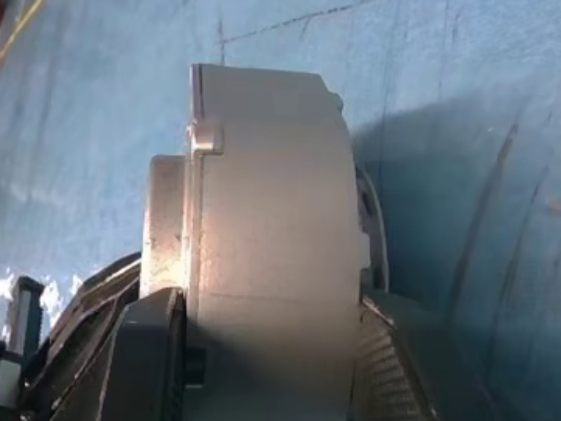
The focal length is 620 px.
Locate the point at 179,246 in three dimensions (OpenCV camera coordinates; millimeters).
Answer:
(-17, 6, 99)

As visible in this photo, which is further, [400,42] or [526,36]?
[400,42]

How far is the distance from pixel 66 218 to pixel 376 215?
28.3 centimetres

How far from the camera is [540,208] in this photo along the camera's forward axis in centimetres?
11.4

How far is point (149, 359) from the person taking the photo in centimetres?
7.1

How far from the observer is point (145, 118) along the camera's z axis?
28.5 cm

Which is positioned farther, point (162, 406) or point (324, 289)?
point (324, 289)

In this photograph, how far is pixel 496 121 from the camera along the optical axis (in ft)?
0.41

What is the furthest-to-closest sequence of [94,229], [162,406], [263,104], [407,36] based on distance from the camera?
[94,229]
[407,36]
[263,104]
[162,406]

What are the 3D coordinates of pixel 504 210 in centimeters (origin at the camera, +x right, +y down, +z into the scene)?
(4.1, 0.0, 11.9)

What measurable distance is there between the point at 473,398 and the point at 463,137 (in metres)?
0.07

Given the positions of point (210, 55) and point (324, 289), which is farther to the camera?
point (210, 55)

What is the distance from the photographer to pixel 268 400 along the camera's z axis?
88 millimetres

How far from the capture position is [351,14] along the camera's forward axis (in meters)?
0.17

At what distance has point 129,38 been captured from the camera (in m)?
0.33

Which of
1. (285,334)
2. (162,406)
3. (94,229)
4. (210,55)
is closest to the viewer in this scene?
(162,406)

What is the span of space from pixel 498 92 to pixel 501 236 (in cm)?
3.0

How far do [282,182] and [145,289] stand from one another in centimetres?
2.8

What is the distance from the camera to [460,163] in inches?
5.13

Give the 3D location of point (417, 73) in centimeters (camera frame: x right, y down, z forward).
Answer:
(3.1, -3.1, 14.8)

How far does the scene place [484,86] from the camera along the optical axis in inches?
5.17

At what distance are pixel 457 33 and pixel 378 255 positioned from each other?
0.181 feet

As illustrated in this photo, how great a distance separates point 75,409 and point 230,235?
3.5 centimetres
